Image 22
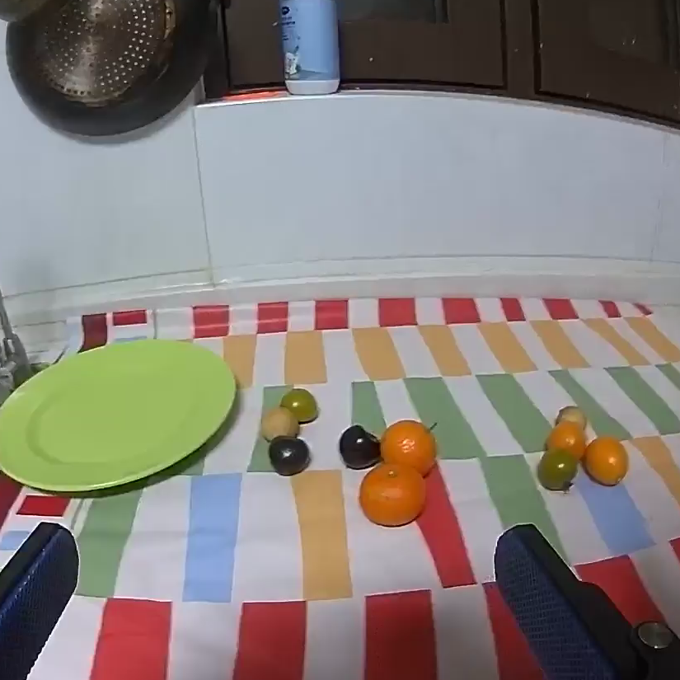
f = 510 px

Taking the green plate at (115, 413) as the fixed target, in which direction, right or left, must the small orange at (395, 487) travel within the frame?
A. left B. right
A. left
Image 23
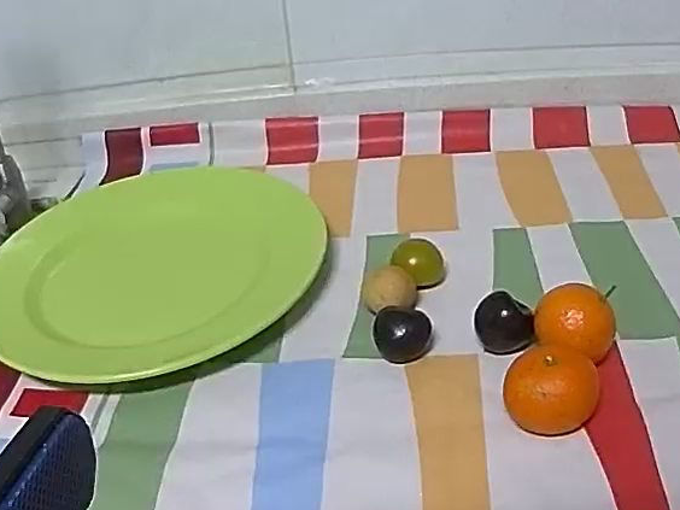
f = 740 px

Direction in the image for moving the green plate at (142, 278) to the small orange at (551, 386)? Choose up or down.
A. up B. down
B. down
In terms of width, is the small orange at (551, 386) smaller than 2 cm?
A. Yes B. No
B. No
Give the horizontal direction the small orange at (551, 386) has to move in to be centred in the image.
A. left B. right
A. left
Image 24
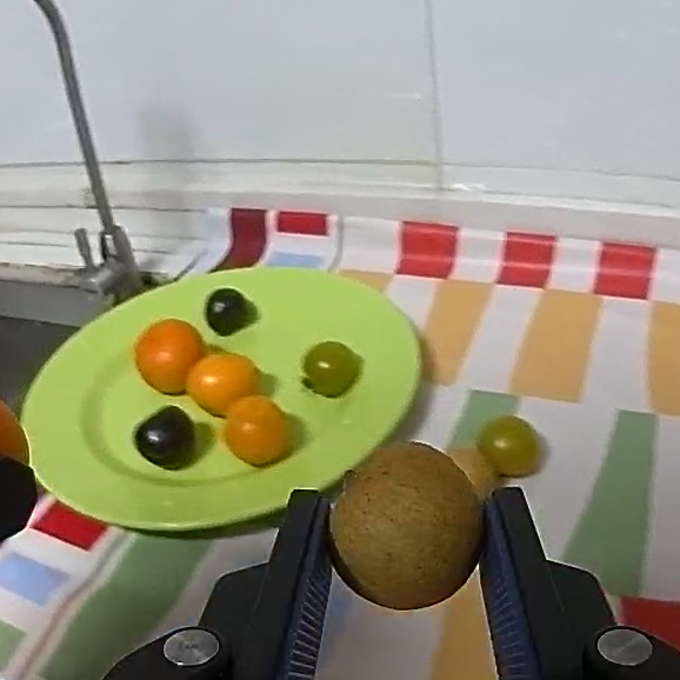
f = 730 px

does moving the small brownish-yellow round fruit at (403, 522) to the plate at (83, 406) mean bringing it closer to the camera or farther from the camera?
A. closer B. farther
B. farther
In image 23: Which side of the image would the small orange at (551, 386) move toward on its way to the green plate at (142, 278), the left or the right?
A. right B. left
B. left
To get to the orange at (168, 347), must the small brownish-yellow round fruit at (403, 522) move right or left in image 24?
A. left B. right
A. left
